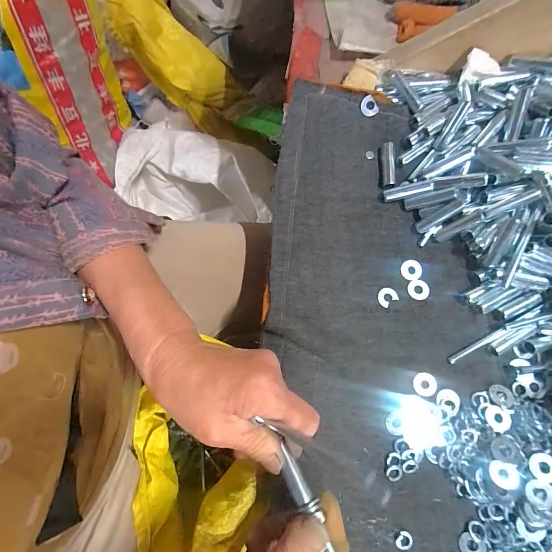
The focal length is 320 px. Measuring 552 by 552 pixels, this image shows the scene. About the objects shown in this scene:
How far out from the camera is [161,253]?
0.350 metres

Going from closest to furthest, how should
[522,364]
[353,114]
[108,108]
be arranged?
[522,364] < [353,114] < [108,108]

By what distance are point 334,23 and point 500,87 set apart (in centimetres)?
18.9

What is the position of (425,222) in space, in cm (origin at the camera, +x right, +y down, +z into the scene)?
(13.9, -4.9, 29.6)

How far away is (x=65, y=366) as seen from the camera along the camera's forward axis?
218 millimetres

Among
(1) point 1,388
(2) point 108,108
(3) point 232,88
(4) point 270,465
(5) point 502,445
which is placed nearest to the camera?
(1) point 1,388

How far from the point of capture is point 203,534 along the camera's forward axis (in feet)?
1.040

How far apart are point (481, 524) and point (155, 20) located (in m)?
0.970

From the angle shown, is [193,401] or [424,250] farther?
[424,250]

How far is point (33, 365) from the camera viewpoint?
0.645 ft

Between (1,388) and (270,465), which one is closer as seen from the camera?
(1,388)

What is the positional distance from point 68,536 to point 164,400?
20.6cm

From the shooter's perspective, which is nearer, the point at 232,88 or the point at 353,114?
the point at 353,114

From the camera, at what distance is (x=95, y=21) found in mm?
597

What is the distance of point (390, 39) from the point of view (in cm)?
35.5

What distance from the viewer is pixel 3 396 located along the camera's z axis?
18.3cm

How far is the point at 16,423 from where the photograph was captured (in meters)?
0.194

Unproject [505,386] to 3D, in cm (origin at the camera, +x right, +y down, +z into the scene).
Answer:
(19.5, 9.4, 27.2)

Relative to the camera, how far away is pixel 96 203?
25.7 centimetres

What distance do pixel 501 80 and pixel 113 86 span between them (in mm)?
724

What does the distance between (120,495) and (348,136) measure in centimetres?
45.0

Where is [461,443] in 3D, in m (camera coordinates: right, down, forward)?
(0.152, 0.137, 0.261)
